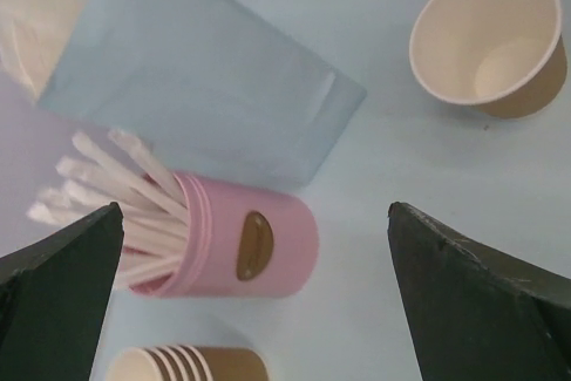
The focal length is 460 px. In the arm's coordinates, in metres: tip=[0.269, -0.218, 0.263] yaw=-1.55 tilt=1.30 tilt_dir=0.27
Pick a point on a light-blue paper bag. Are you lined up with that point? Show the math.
Light-blue paper bag: at (197, 77)
Where the gripper would land if it went straight down: (494, 269)
Offset right in the image ≈ -0.119 m
Offset up in the image ≈ 0.126 m
Image right, in the arm's axes = (cos(yaw), sin(yaw)) = (cos(-1.55), sin(-1.55)) = (0.021, -1.000)
Image up, in the arm's axes = (-sin(yaw), cos(yaw)) = (1.000, 0.021)
Move = offset right · image right + offset up · image up = -0.119 · (0.021, -1.000) + 0.126 · (1.000, 0.021) = (0.124, 0.122) m
Target = tip + move = (0.269, -0.218) + (0.124, 0.122) = (0.393, -0.096) m
Length of the move = √(0.124² + 0.122²) = 0.174 m
Lined up (within 0.02 m)? 0.174 ≥ 0.02, so no
